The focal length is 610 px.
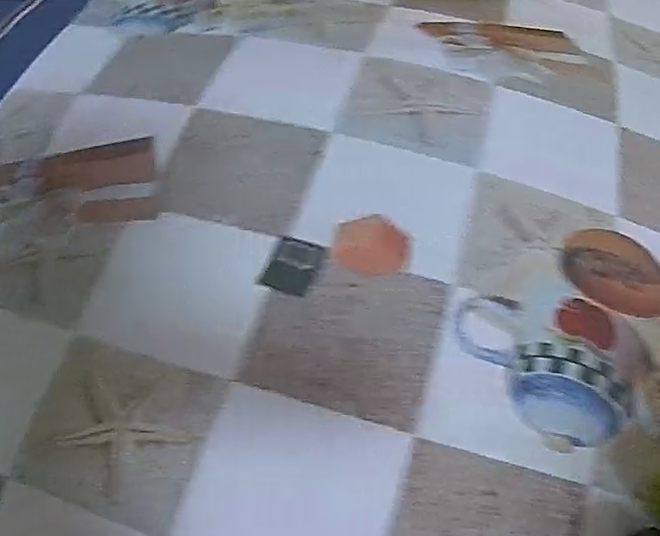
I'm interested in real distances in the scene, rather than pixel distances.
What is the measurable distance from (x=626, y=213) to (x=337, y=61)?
15.6cm

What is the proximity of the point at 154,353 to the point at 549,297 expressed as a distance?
0.15 meters

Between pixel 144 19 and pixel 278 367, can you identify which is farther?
pixel 144 19

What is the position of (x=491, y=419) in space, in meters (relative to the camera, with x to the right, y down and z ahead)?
(0.056, 0.051, 0.201)

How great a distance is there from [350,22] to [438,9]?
0.180 ft

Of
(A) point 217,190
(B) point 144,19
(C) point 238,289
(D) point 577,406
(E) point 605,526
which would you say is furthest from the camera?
(B) point 144,19

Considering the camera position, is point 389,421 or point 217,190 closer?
point 389,421

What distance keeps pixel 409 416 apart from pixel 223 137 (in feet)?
0.48

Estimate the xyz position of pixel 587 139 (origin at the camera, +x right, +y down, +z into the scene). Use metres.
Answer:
(0.124, -0.066, 0.273)

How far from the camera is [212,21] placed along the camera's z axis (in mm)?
319

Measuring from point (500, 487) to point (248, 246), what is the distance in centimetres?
12.9

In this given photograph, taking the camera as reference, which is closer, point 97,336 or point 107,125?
point 97,336

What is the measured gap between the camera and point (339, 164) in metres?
0.26

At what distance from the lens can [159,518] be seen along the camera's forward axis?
7.09 inches

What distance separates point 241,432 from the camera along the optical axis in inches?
7.75

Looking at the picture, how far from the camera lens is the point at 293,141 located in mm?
266

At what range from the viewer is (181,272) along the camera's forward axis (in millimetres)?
230

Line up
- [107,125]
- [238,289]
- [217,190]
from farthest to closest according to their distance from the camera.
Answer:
[107,125], [217,190], [238,289]

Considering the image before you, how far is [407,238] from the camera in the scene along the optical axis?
23.9 centimetres

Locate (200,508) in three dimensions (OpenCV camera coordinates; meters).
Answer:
(-0.042, 0.077, 0.182)

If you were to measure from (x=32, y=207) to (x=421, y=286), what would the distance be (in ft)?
0.56

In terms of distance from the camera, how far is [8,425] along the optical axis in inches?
7.70

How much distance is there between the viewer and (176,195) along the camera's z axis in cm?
25.0
